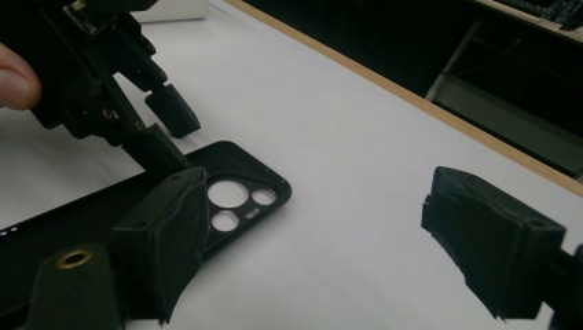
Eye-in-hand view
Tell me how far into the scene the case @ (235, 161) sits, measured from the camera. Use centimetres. 23.9 cm
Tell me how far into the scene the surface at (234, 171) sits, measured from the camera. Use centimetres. 23.1 cm
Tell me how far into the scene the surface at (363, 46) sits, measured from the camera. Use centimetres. 166.8 cm
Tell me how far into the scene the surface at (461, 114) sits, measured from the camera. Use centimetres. 160.9 cm
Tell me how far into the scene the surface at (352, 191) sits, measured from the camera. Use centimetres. 25.3 cm
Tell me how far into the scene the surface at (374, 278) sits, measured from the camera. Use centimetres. 19.7 cm
